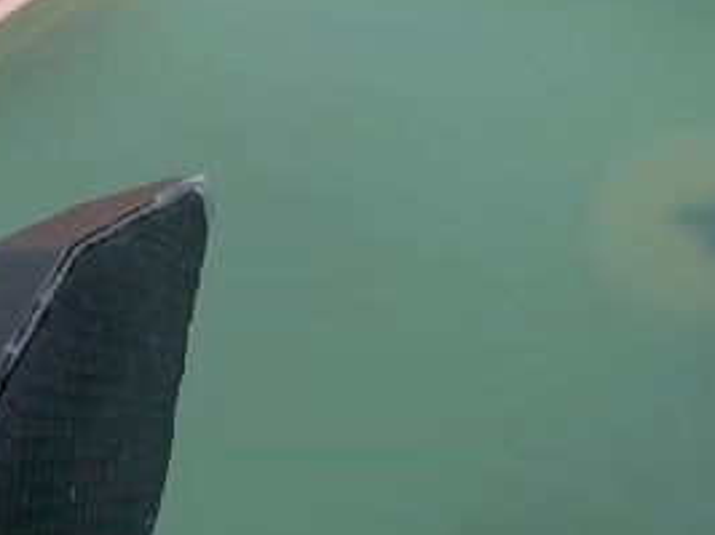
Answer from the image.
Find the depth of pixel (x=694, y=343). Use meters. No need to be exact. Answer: 0.17 m.
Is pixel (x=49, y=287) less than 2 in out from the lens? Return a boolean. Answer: False
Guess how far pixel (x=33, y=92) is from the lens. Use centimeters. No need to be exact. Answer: 22 cm.
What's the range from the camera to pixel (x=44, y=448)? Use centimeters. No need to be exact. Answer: 7 cm.
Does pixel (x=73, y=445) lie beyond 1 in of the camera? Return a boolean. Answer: True
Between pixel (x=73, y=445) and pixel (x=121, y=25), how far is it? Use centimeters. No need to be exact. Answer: 17 cm.
